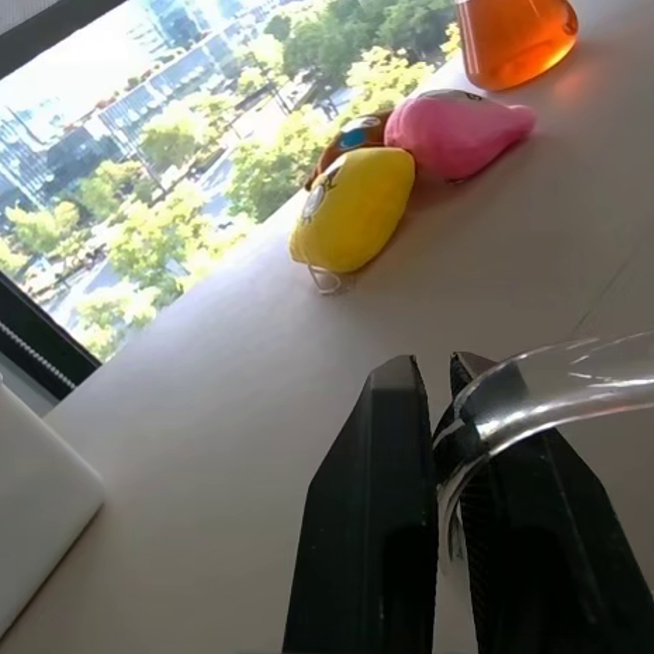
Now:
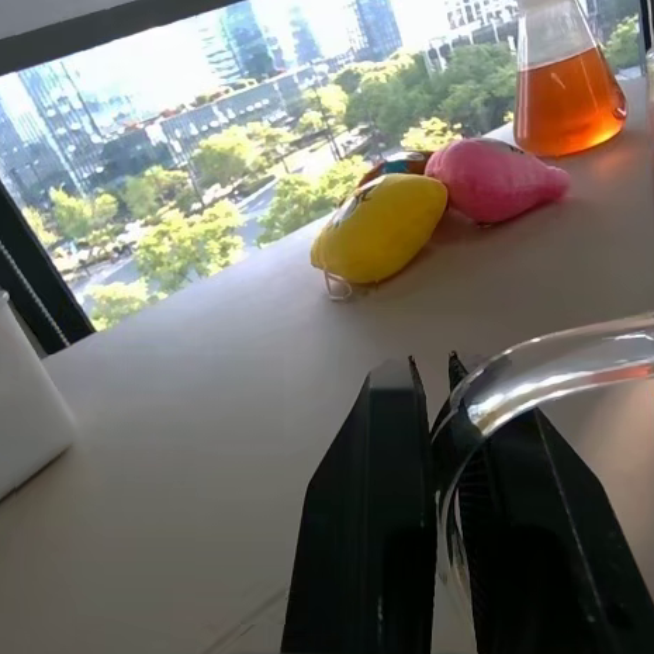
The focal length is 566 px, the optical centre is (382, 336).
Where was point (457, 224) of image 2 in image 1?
[430, 184]
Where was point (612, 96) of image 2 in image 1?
[560, 12]
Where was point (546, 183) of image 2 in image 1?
[511, 125]
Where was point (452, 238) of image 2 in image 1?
[427, 201]
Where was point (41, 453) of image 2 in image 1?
[78, 517]
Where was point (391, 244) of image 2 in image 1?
[368, 225]
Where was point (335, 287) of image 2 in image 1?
[322, 280]
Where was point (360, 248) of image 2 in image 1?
[338, 237]
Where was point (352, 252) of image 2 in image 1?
[330, 243]
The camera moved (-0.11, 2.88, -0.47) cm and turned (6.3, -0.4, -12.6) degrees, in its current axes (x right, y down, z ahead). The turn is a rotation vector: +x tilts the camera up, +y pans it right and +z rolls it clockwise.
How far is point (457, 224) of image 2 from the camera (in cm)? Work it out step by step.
Same point in image 1: (430, 184)
Lens distortion: small
With the camera's turn undone = (430, 184) rotated by (-6.3, 0.4, 12.6) degrees = (457, 263)
Parallax in y = 263 - 224 = 39 px
Pixels from centre = 263 - 336 = -73 px
Depth = (focal length · move down - pixels from centre · move ahead) / parallax = (566 · 2.88 - (-73) · (-0.47)) / 39 = (1630.08 - 34.31) / 39 = 1595.77 / 39 = 40.9 cm
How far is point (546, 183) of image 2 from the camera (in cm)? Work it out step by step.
Same point in image 1: (511, 125)
Lens distortion: small
With the camera's turn undone = (511, 125) rotated by (-6.3, 0.4, 12.6) degrees = (546, 225)
Parallax in y = 225 - 183 = 42 px
Pixels from centre = 225 - 336 = -111 px
Depth = (focal length · move down - pixels from centre · move ahead) / parallax = (566 · 2.88 - (-111) · (-0.47)) / 42 = (1630.08 - 52.17) / 42 = 1577.91 / 42 = 37.6 cm
